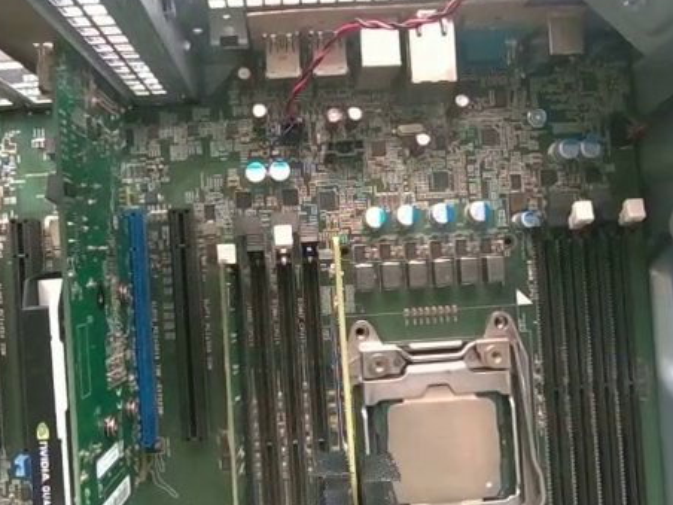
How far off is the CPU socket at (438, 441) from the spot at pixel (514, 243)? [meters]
0.084

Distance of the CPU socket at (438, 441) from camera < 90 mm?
no

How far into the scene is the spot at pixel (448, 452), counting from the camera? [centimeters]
22.9

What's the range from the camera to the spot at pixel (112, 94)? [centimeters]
20.6

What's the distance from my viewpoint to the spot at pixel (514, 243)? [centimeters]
24.1

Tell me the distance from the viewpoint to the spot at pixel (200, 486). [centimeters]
22.9

